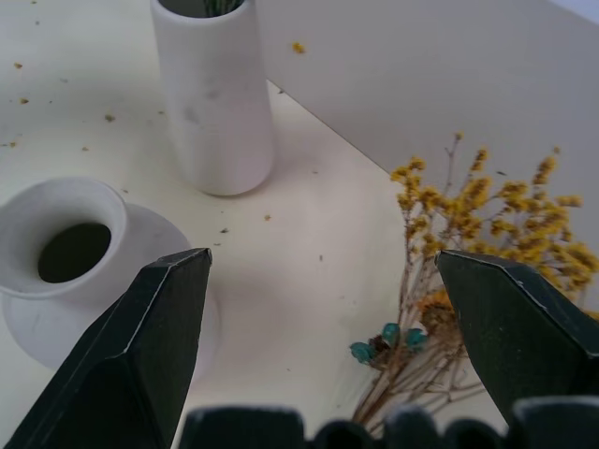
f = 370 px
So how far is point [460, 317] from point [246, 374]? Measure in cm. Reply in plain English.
The straight-line distance between point [460, 317] and point [246, 374] is 18.6cm.

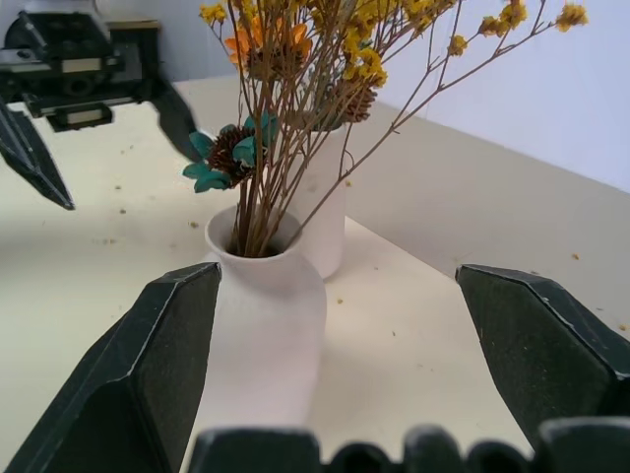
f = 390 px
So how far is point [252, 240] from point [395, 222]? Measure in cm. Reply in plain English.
The straight-line distance between point [252, 240] and point [395, 222] is 30.2cm.

